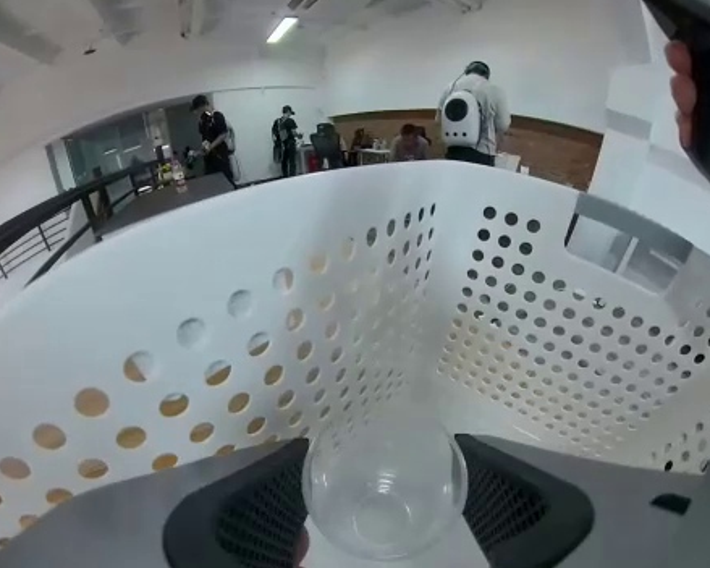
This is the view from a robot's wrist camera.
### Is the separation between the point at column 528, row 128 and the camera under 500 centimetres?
Yep

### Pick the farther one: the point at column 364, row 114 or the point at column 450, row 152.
The point at column 364, row 114

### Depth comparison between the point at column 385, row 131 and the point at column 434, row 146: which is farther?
The point at column 385, row 131

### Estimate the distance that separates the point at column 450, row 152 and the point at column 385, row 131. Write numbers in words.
Two hundred seventy-five centimetres

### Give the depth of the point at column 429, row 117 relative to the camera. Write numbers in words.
Three hundred twenty-six centimetres

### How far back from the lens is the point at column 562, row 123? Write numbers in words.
One hundred eighty-eight centimetres

